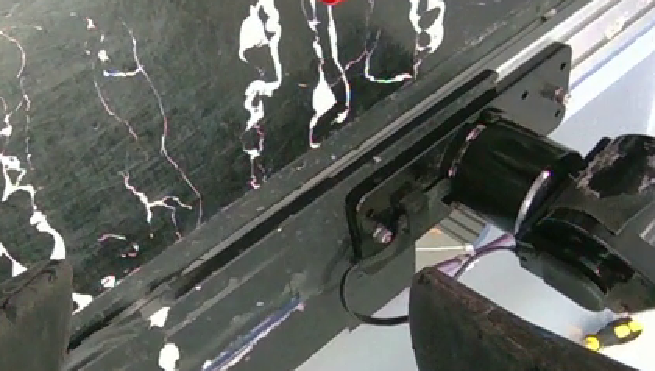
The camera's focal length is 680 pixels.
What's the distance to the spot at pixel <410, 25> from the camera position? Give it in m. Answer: 0.357
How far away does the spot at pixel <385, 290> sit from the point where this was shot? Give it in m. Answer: 0.465
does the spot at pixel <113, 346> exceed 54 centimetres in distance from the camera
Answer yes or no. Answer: No.
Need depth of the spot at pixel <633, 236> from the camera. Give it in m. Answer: 0.338
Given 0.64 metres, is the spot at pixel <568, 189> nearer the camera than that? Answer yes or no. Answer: Yes.
